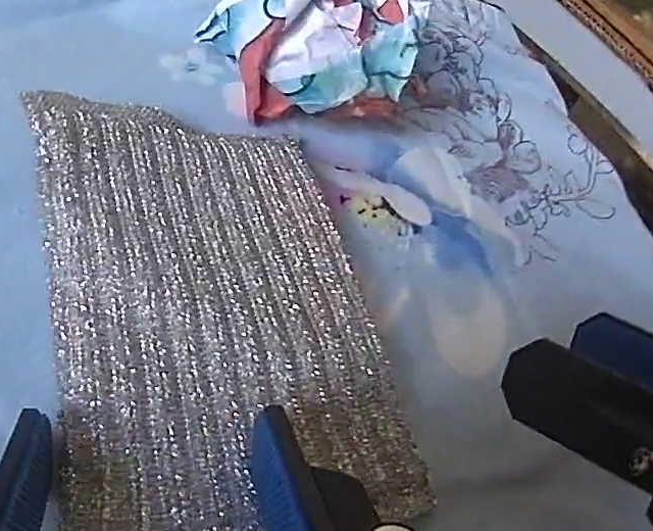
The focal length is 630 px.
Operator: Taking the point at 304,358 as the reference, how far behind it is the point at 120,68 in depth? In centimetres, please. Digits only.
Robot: 4.7
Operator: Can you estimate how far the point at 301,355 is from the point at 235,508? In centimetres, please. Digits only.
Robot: 4.2
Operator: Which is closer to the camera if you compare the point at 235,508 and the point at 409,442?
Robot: point at 235,508
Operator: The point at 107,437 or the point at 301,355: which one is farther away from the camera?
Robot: point at 301,355
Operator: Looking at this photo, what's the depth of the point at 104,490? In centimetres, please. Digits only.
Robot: 11.2
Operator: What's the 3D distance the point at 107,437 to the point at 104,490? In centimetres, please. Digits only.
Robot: 1.1
